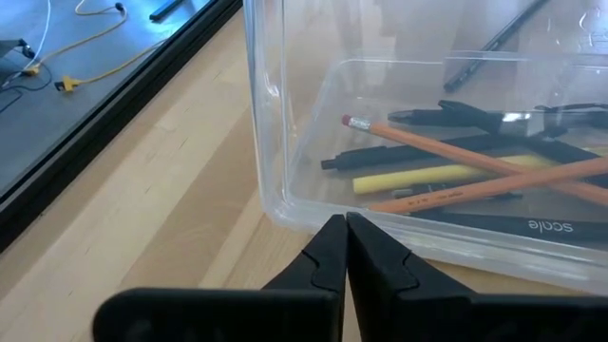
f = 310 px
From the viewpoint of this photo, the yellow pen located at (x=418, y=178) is 7.0 inches away.
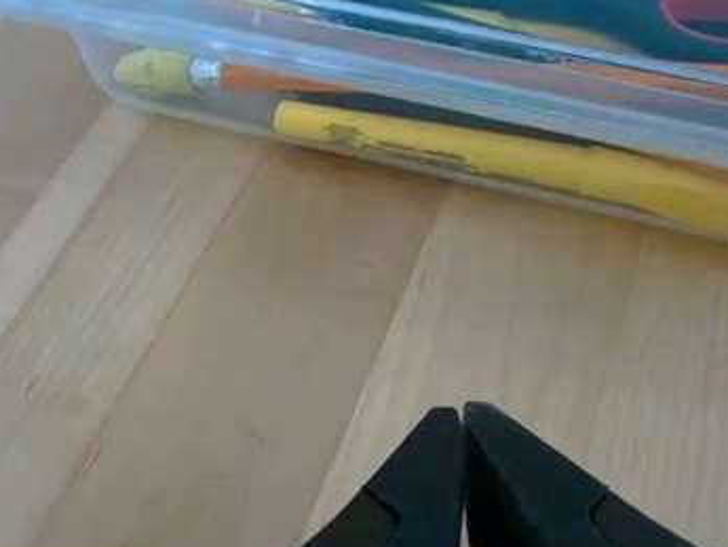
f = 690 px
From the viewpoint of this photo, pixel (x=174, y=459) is 5.3 inches away.
